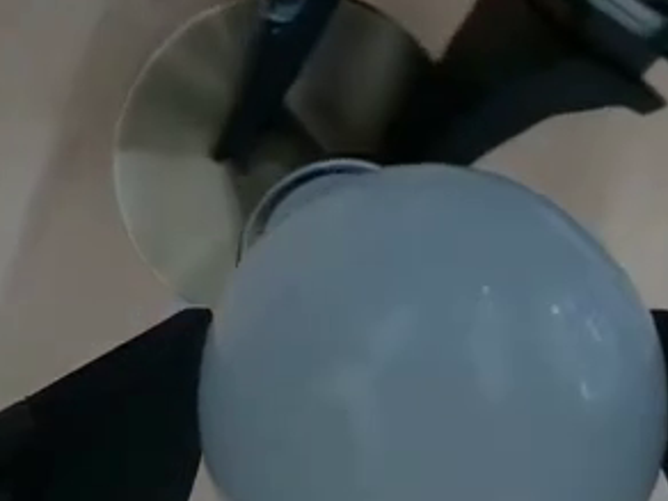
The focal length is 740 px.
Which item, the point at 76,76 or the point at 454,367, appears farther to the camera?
the point at 76,76

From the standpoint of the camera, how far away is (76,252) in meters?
0.27

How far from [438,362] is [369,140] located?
12.1cm

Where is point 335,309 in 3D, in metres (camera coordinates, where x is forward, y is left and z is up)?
(0.086, 0.000, -0.007)

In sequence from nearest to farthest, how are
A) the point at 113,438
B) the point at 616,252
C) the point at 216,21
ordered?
the point at 113,438 < the point at 216,21 < the point at 616,252

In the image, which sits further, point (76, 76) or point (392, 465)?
point (76, 76)

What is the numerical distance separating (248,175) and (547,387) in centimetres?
12.3

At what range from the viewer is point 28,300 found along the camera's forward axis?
0.27 meters

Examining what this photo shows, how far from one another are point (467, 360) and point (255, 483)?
0.03 m

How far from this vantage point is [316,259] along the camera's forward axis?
0.09m

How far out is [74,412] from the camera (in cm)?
7.4

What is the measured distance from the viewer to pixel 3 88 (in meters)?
0.25

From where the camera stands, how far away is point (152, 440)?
86 mm

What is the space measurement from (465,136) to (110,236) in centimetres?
14.7

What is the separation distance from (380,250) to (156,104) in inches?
5.05

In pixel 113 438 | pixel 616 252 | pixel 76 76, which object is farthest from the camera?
pixel 616 252

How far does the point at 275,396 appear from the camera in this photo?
8.7cm

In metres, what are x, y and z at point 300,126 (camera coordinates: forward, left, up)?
(0.182, 0.008, 0.030)

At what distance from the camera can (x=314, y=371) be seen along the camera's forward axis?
0.09m

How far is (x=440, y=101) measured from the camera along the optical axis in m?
0.18

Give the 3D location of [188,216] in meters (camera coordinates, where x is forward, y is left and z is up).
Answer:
(0.204, 0.039, 0.010)

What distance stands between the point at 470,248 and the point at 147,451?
0.141 ft

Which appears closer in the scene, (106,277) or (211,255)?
(211,255)
